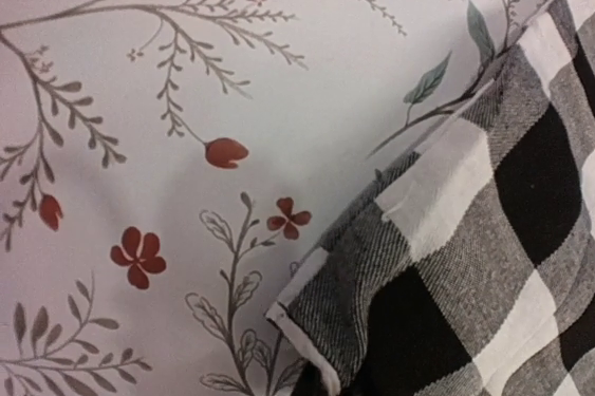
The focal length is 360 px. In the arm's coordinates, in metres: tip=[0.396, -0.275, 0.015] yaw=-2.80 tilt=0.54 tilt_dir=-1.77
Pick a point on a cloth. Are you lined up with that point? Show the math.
Cloth: pixel (487, 299)
Spot straight below the gripper: (336, 373)
Gap right in the image ≈ 0.054 m
Gap up in the image ≈ 0.016 m
Image right, in the arm's axes = (cos(yaw), sin(yaw)) = (cos(-2.80), sin(-2.80)) = (-0.942, -0.335)
Image up, in the arm's axes = (-sin(yaw), cos(yaw)) = (0.335, -0.942)
Move = gap right * image right + gap up * image up = 0.054 * (-0.942, -0.335) + 0.016 * (0.335, -0.942) = (-0.046, -0.033) m
Goal = tip + move = (0.396, -0.275) + (-0.046, -0.033) = (0.350, -0.308) m
Length of the move = sqrt((-0.046)^2 + (-0.033)^2) = 0.057 m
Lined up (within 0.02 m)? 0.057 >= 0.02, so no
